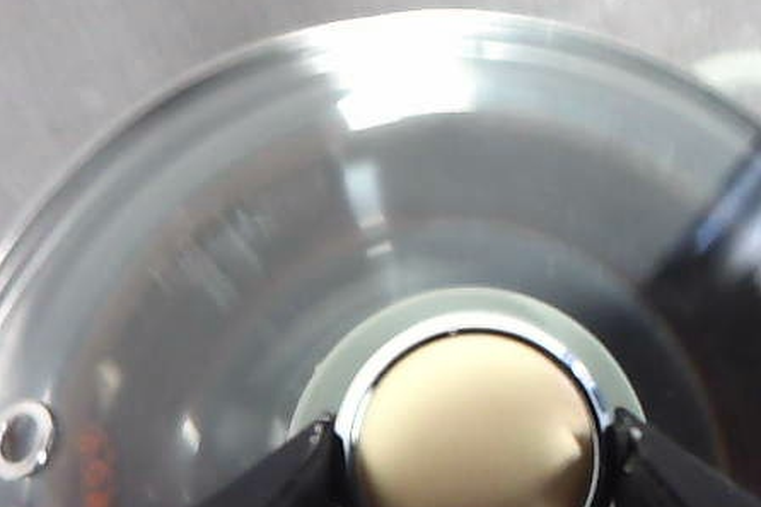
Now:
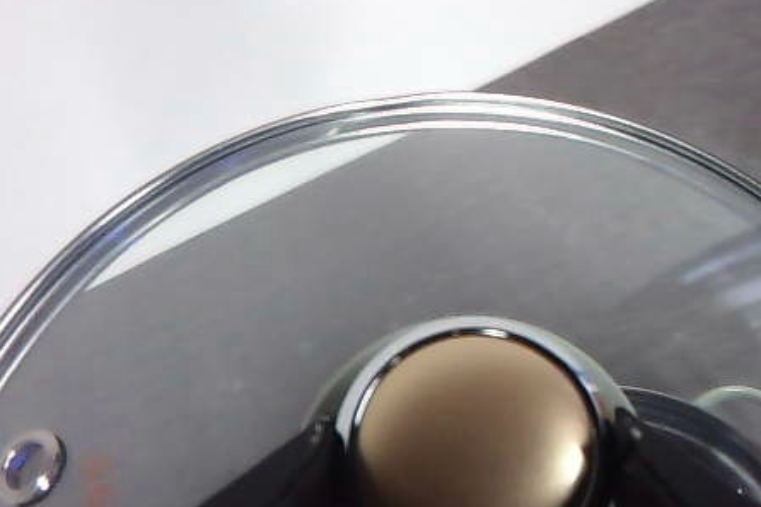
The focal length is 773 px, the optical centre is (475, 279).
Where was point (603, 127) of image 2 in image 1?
moved
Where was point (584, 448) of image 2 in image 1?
moved
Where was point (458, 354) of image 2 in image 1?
moved
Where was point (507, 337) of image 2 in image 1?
moved
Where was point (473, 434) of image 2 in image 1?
moved
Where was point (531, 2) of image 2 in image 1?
out of view
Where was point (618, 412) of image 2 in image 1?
on the gripper
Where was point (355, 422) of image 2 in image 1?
moved
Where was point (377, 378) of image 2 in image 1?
moved
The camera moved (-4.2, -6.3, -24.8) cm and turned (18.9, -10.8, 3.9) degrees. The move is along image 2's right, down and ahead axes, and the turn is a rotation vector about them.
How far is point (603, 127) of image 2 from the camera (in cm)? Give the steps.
In image 1: it moved, so can't triangulate
Depth: about 18.8 cm
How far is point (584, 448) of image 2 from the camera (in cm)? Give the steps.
In image 1: it moved, so can't triangulate
Depth: about 11.4 cm
